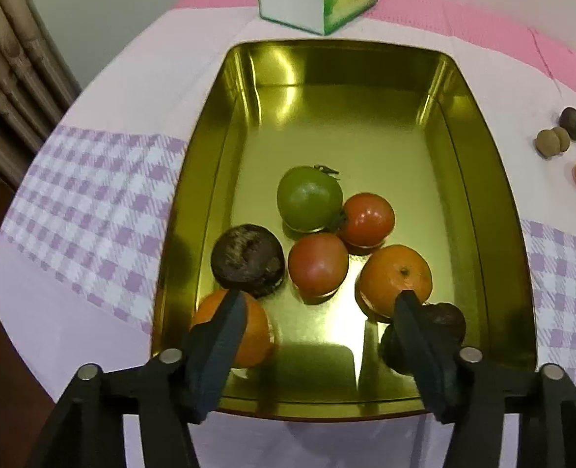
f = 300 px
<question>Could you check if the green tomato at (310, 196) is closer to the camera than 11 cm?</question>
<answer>no</answer>
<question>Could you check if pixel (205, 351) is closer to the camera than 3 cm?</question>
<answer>no</answer>
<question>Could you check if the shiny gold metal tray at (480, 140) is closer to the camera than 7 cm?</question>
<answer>no</answer>
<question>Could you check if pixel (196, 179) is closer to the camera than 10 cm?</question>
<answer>no</answer>
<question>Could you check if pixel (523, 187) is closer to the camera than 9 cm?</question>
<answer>no</answer>
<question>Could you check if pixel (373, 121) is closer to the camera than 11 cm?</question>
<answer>no</answer>
